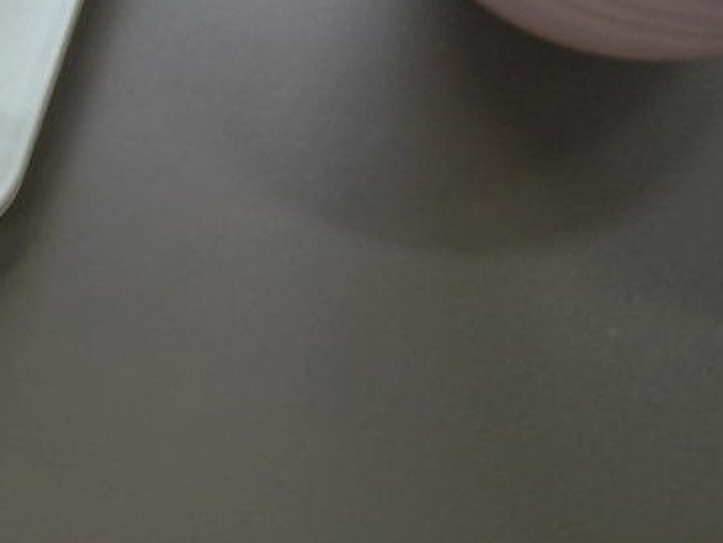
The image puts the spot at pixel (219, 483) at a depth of 26.2cm.
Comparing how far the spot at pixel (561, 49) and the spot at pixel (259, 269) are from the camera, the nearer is the spot at pixel (259, 269).
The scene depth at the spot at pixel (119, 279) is 28.2cm.
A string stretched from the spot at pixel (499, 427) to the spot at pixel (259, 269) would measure 8.7cm.
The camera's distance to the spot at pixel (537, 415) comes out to 28.4cm.
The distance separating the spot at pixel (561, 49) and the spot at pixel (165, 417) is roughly 18.8cm.
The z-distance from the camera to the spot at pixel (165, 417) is 26.7cm.
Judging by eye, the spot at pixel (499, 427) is 28.0cm from the camera.
